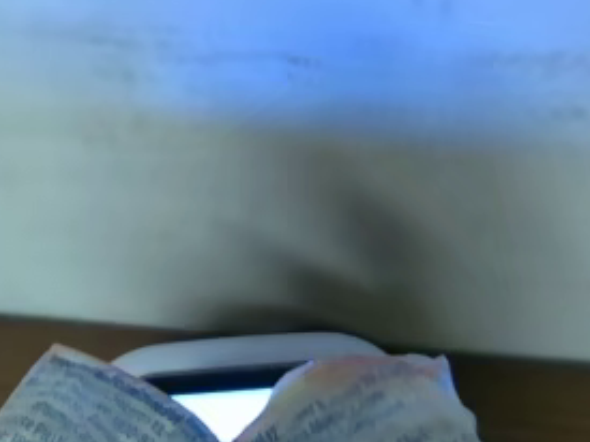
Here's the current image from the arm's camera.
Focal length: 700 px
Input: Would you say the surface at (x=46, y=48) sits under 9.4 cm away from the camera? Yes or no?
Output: no
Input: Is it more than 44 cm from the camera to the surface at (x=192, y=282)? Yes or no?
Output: no
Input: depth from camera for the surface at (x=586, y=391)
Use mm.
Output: 267 mm
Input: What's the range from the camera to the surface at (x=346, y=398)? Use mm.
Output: 68 mm
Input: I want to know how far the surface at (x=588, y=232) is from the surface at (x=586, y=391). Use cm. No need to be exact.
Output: 9 cm
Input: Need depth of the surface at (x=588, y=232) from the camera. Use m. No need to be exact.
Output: 0.20 m
